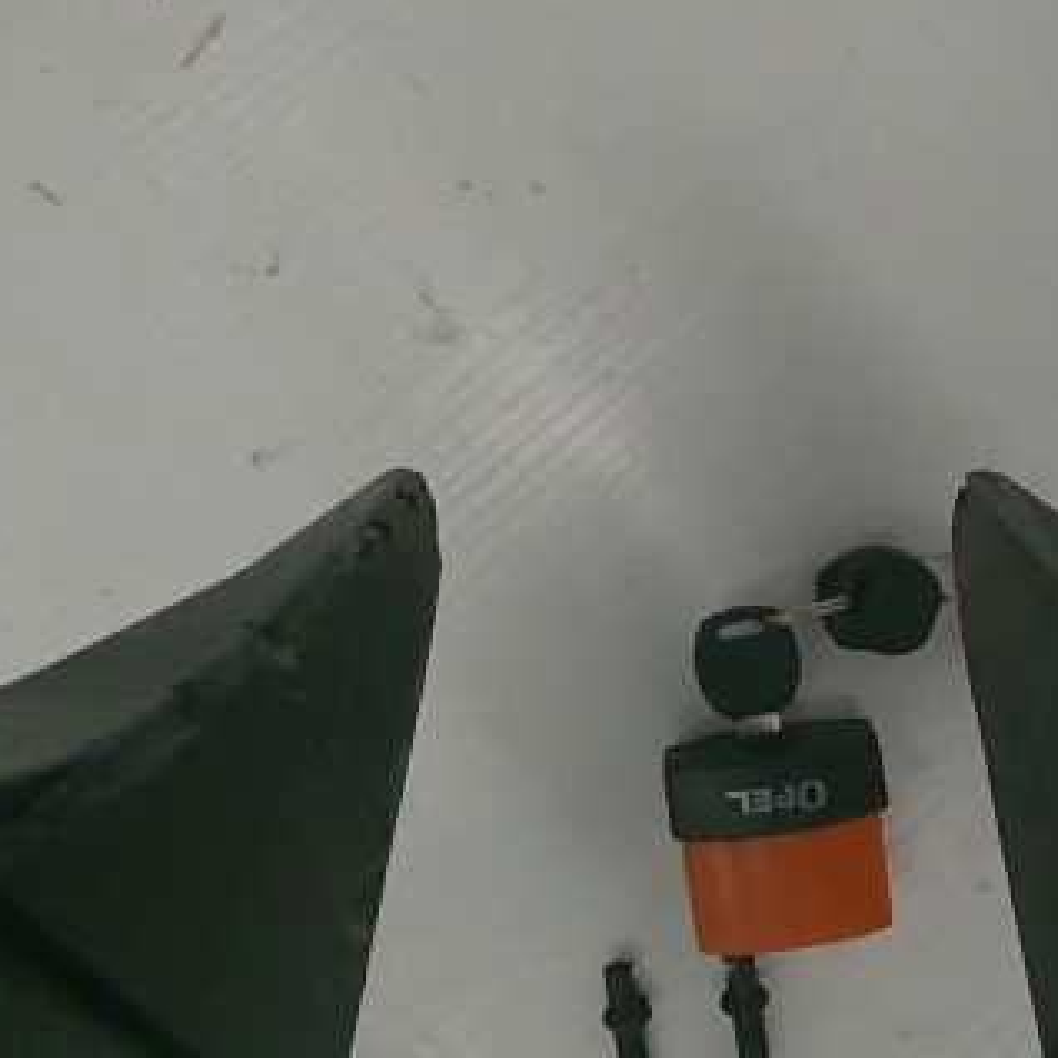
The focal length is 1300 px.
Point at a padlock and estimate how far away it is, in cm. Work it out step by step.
Position in the image: (776, 813)
Endpoints: (767, 733), (801, 950)
Span in the image = √((801 - 767)² + (950 - 733)²) = 220 px
Actual span ≈ 4.4 cm
Distance from the camera = focal length · actual span / span in the image = 1300 · 4.4 / 220 = 26.0 cm
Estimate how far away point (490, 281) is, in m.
0.297
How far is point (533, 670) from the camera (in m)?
0.288
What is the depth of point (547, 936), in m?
0.282
